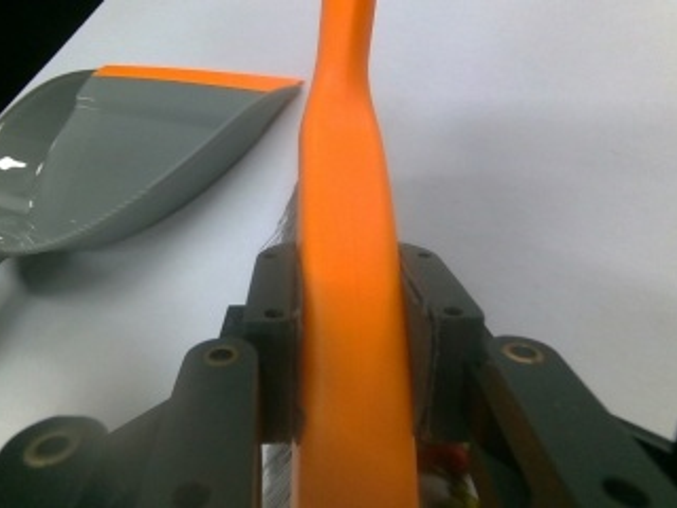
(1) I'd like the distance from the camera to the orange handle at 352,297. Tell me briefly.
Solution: The orange handle at 352,297 sits about 8.7 cm away.
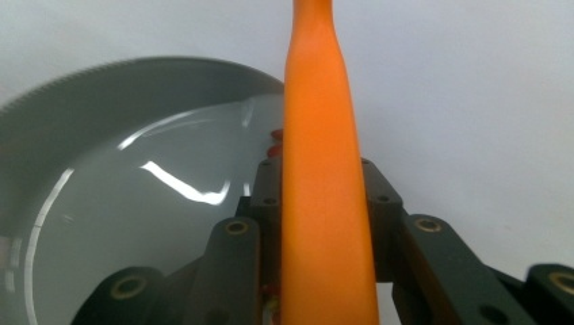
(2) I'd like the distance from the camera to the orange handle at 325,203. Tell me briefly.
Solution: The orange handle at 325,203 sits about 7.8 cm away.
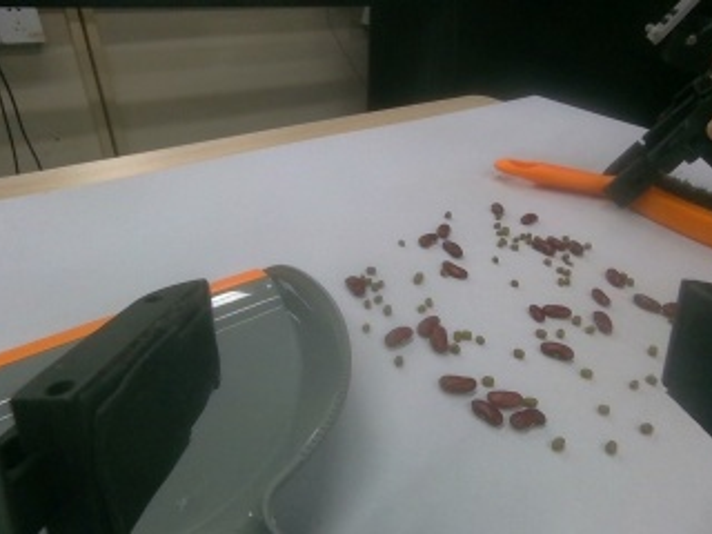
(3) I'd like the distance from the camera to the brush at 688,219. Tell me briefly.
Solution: The brush at 688,219 sits about 33.8 cm away.
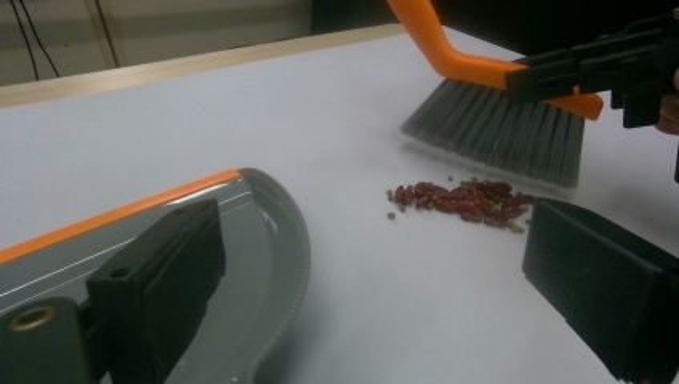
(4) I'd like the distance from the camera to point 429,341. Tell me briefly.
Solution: Point 429,341 sits about 17.7 cm away.
